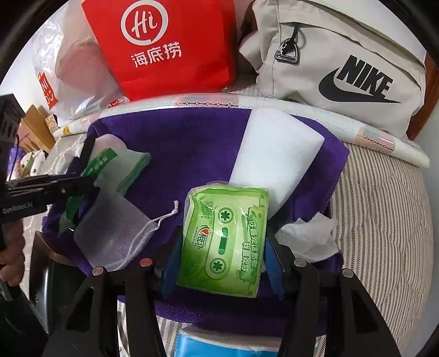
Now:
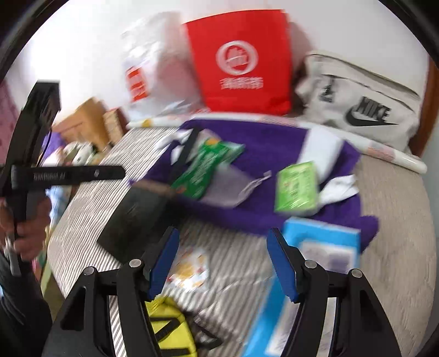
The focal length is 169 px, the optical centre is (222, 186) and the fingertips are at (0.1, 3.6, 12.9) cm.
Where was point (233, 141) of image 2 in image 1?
[138, 148]
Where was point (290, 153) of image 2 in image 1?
[226, 155]
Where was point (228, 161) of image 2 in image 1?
[123, 186]
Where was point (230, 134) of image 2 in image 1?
[137, 136]
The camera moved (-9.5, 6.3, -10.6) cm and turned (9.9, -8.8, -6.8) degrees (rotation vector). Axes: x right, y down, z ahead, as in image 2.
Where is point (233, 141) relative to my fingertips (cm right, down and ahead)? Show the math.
In image 1: (138, 148)
Lens distortion: too large to triangulate
Estimated depth ≈ 34.0 cm
Right of the camera ≈ 2.2 cm
Down from the camera ≈ -9.4 cm
Offset = (right, down, depth) - fingertips = (2.2, -9.4, 34.0) - (0.1, 3.6, 12.9) = (2.1, -13.0, 21.1) cm
Between the fingers? no
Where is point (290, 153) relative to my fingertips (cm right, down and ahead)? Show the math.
In image 1: (226, 155)
Lens distortion: too large to triangulate
Estimated depth ≈ 29.3 cm
Right of the camera ≈ 12.6 cm
Down from the camera ≈ -6.2 cm
Offset = (right, down, depth) - fingertips = (12.6, -6.2, 29.3) - (0.1, 3.6, 12.9) = (12.5, -9.8, 16.4) cm
Between the fingers? no
